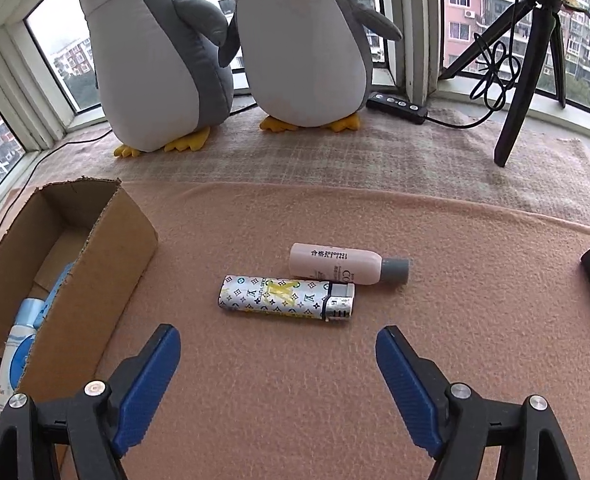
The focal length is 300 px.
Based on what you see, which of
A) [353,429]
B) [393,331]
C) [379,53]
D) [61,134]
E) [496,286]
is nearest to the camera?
[393,331]

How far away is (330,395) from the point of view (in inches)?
5.60

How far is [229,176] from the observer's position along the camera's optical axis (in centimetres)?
26.7

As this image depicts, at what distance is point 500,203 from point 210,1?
0.33 metres

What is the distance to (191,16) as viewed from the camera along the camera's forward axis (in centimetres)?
22.3

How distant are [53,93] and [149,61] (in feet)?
1.42

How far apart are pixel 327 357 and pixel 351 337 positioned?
18 millimetres

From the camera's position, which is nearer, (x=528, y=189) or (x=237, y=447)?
(x=237, y=447)

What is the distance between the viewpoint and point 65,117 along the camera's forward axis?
0.47 metres

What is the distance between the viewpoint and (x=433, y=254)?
182mm

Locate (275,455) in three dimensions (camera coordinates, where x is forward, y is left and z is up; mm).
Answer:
(126, 8, -112)

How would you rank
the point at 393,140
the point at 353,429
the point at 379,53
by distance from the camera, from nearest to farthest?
the point at 353,429 < the point at 393,140 < the point at 379,53

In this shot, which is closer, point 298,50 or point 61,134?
point 298,50

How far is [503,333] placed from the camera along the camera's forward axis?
14.1cm

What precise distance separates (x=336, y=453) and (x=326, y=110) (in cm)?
27.0

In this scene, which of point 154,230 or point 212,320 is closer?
point 212,320

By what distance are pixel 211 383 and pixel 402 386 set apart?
0.12 meters

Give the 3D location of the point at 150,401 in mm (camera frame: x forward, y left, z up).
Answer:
(73, 43, -49)

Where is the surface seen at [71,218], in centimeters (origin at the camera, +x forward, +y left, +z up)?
(25.4, 23.9, 2.6)

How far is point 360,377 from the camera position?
0.478ft

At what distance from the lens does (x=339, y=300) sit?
16.4 centimetres

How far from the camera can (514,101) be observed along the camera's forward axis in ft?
0.62
